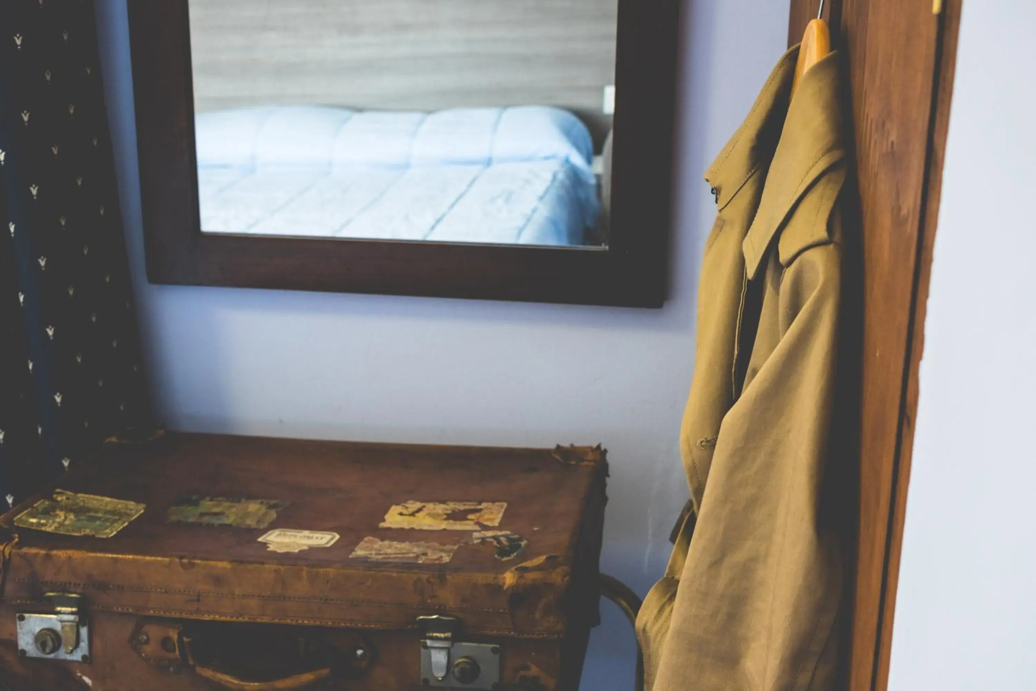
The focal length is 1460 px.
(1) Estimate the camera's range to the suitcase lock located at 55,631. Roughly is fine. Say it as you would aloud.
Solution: one hundred thirty-eight centimetres
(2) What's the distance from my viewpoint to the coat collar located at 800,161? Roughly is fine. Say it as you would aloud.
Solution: one hundred fourteen centimetres
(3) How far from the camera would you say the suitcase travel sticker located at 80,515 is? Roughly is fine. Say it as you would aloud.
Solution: one hundred forty-three centimetres
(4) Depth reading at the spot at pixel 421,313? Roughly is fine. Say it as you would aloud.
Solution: one hundred sixty-six centimetres
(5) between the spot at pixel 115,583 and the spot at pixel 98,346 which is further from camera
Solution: the spot at pixel 98,346
